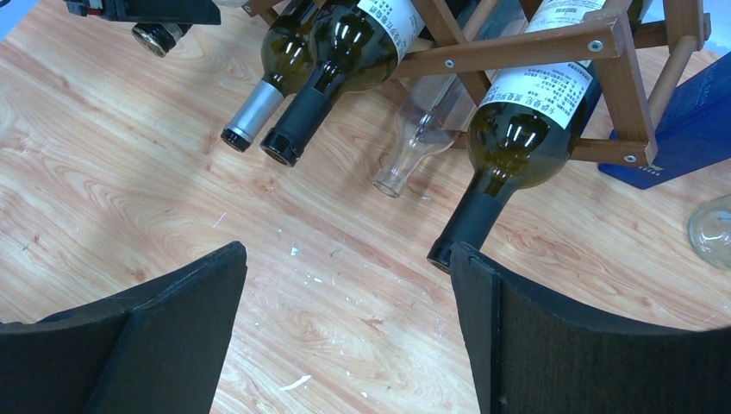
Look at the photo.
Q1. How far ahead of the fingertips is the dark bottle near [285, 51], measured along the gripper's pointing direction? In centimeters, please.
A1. 26

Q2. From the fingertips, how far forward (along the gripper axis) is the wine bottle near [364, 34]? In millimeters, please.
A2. 184

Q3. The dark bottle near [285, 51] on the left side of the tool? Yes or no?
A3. yes

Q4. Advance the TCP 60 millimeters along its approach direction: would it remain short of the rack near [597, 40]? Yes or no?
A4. yes

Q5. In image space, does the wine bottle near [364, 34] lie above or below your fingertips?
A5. above

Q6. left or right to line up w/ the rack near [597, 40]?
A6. right

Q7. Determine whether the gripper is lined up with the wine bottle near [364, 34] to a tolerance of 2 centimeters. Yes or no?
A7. yes

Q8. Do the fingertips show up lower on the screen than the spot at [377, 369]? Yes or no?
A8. no

